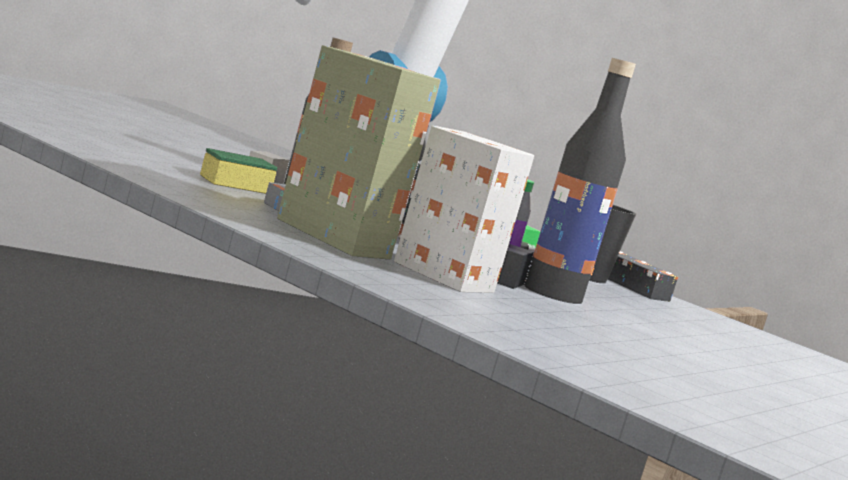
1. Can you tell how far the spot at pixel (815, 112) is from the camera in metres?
About 5.26 metres
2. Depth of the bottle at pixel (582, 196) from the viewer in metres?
About 1.40 metres
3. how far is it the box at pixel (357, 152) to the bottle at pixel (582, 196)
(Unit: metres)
About 0.28 metres
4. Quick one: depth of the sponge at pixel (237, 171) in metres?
About 1.57 metres
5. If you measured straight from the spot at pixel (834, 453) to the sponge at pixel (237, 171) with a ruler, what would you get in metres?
About 0.86 metres
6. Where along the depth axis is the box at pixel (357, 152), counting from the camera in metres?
About 1.35 metres
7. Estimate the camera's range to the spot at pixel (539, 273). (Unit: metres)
About 1.43 metres
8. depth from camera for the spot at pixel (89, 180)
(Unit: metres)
About 1.47 metres
